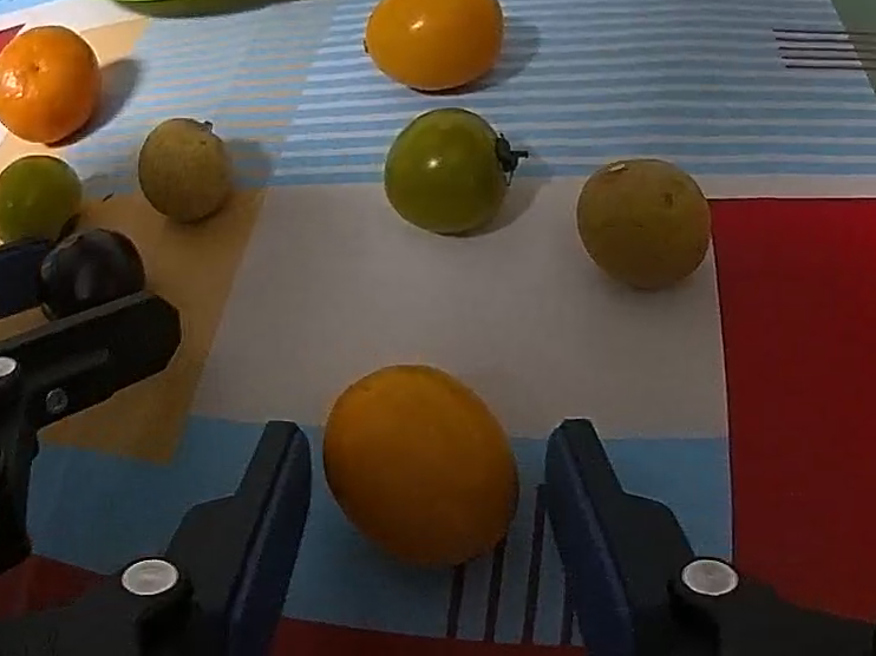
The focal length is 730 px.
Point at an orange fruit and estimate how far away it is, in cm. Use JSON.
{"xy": [432, 37], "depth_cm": 18.4}
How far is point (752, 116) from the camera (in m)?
0.175
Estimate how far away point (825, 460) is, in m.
0.117
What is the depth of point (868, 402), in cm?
12.1
